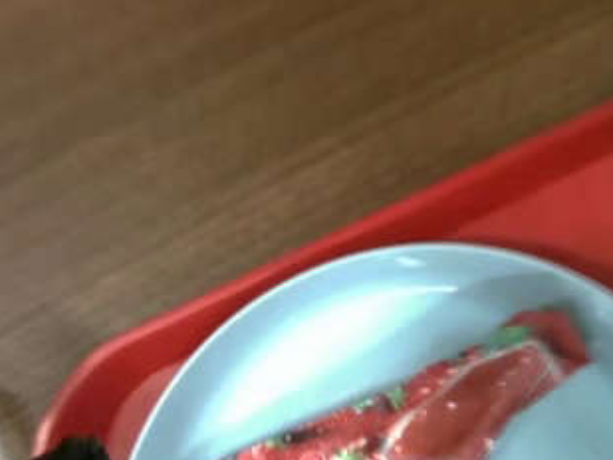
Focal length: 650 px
* **the spot at (286, 100) distance to camera:** 0.22 m
* **camera depth of the spot at (496, 290):** 0.19 m
* **depth of the spot at (231, 46):** 0.23 m
* **deeper of the spot at (56, 274) and the spot at (492, 155):** the spot at (56, 274)
